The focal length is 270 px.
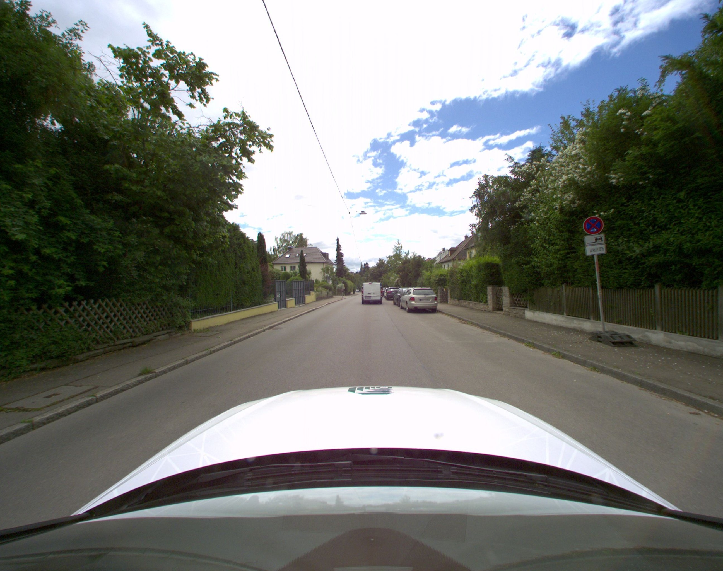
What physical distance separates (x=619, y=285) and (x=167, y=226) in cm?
1150

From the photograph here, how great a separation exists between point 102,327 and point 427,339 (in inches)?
308

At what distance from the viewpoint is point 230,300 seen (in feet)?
38.2

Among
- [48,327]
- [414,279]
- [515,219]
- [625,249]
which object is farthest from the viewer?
[414,279]

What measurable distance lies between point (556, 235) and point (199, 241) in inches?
417

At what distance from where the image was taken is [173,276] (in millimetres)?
8052

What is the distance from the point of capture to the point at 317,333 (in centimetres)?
905

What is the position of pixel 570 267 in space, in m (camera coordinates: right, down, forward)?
(5.85, -0.47, 7.77)

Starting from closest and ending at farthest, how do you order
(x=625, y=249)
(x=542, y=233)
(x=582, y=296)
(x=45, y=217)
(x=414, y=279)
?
(x=45, y=217)
(x=625, y=249)
(x=582, y=296)
(x=542, y=233)
(x=414, y=279)

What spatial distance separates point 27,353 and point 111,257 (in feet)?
7.36

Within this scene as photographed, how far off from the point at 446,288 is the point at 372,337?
13.2 metres

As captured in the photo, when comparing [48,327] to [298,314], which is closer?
[48,327]

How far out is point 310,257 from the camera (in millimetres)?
62053

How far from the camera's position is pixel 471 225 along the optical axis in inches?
437

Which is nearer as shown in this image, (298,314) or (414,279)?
(298,314)

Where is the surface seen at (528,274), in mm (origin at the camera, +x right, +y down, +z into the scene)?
(5777, -345, 9676)

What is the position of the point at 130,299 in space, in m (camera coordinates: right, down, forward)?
(-5.88, 0.40, 6.75)

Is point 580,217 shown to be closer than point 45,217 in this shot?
No

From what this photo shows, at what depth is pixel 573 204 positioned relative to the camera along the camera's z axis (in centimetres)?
745

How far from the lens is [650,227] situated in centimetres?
556

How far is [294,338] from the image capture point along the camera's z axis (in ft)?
27.0

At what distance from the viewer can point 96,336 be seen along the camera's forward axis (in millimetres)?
5840

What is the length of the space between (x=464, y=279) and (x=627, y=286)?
34.5ft
